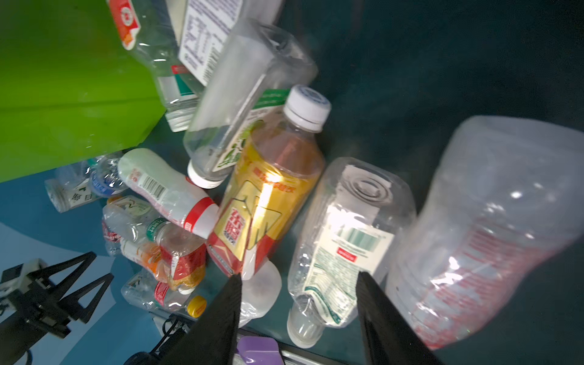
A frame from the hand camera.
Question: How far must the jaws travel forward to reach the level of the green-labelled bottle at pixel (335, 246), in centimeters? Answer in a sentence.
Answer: The remaining forward travel before the fingers are even with the green-labelled bottle at pixel (335, 246) is 3.7 centimeters.

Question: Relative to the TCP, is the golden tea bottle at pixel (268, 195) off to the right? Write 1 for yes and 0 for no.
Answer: 0

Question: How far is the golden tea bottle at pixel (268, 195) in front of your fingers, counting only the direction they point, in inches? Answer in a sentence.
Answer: The forward offset of the golden tea bottle at pixel (268, 195) from the gripper's fingertips along the tool axis is 2.5 inches.

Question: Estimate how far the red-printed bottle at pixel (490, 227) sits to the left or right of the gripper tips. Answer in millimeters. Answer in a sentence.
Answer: Taken left-right from the claw, the red-printed bottle at pixel (490, 227) is located 85 millimeters right.

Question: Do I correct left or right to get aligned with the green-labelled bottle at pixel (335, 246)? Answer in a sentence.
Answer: Relative to the gripper, the green-labelled bottle at pixel (335, 246) is on the right.

